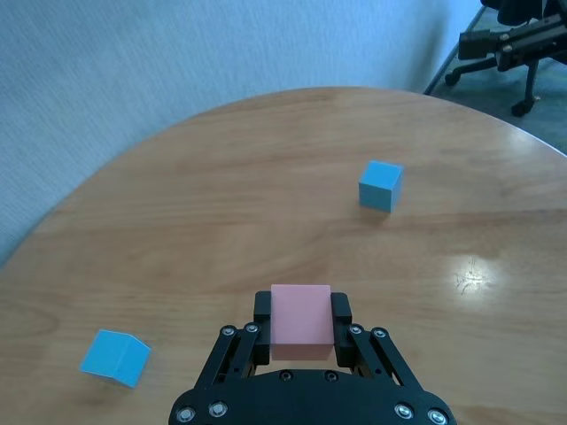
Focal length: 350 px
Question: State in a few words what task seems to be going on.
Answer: Picking and placing blocks

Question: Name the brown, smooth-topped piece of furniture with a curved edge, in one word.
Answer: Table

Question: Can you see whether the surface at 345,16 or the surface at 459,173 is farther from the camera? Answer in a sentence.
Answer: The surface at 345,16 is deeper.

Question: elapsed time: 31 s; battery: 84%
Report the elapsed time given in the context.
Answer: 31 s

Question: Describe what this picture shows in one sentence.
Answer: A black gripper holds a pink block above a wooden table with two blue blocks on it, with a light blue wall and part of a wheeled chair behind.

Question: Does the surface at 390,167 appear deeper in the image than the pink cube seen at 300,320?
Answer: yes

